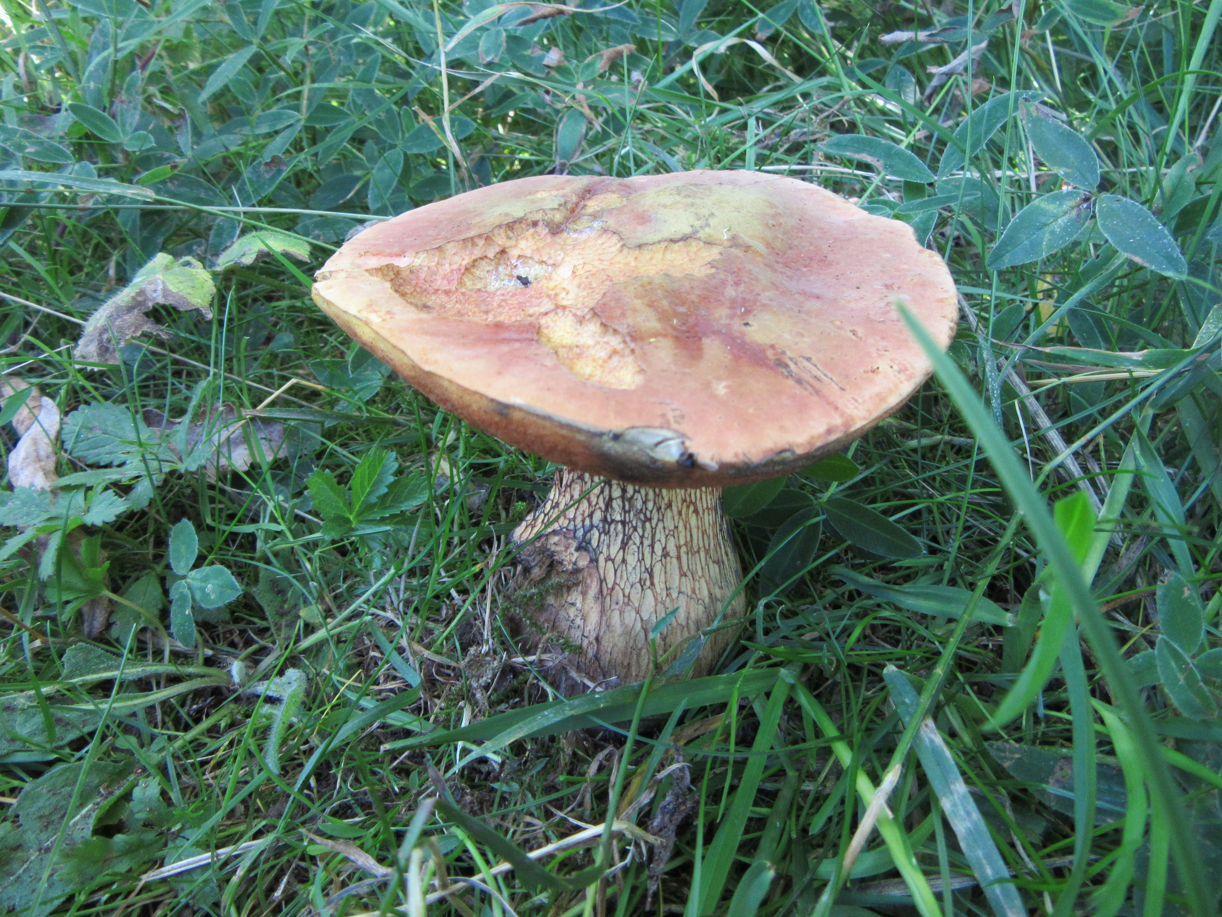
(1) will need to grip the mushroom stem at (627, 571), how wide is it
Solution: 5.0 centimetres.
(2) Give an estimate of the overall length of the small twig at (1043, 421).
Solution: 7.1 centimetres.
